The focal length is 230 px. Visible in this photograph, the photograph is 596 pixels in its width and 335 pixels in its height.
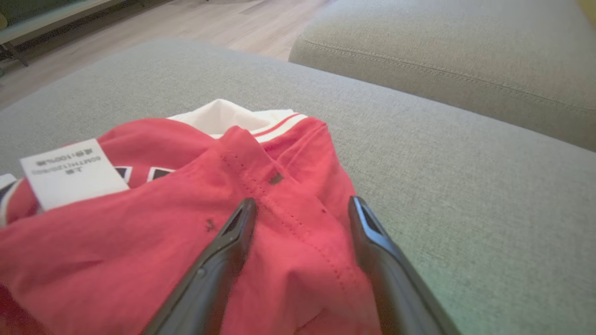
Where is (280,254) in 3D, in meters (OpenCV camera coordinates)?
(-0.007, 0.025, 0.085)

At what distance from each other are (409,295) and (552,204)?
16.3 centimetres

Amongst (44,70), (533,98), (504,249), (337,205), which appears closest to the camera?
(337,205)

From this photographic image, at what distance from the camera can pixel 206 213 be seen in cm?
9.5

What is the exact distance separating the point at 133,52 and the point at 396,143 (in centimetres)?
42.3

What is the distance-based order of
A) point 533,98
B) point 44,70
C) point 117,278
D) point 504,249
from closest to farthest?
1. point 117,278
2. point 504,249
3. point 533,98
4. point 44,70

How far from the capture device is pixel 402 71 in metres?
0.367

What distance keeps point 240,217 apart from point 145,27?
2.006m

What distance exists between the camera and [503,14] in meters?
0.392

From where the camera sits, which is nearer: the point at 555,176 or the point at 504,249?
the point at 504,249

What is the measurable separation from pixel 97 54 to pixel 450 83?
1773 mm

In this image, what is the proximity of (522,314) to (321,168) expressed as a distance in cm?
12.2

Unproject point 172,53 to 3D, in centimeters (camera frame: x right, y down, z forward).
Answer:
(-19.0, -20.2, 34.2)

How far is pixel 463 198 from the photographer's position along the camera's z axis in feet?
0.489

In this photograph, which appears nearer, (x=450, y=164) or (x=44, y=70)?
(x=450, y=164)

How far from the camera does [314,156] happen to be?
0.386ft

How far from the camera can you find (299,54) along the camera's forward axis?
0.444 meters

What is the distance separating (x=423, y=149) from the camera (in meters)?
0.181

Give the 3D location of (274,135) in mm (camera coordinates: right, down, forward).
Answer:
(-14, -30, 134)

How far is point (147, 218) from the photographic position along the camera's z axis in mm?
84

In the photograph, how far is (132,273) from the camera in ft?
0.251

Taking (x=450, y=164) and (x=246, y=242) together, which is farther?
(x=450, y=164)

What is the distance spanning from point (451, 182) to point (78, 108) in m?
0.380
